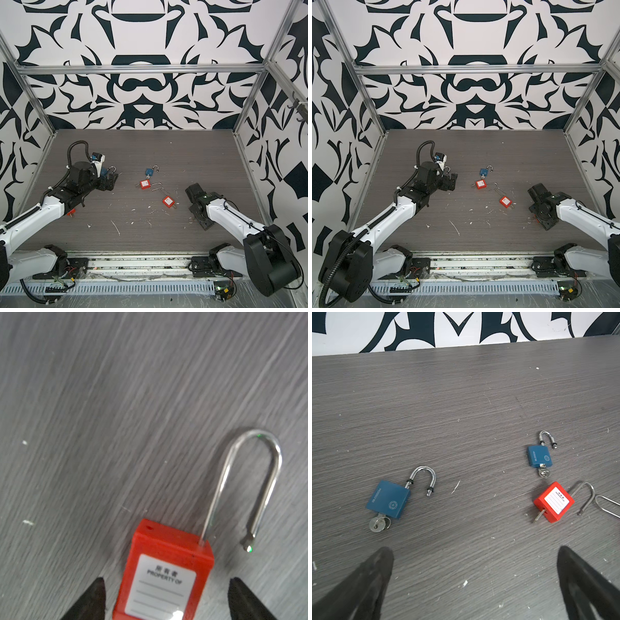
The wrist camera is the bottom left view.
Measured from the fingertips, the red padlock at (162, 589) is 0.7 centimetres away.
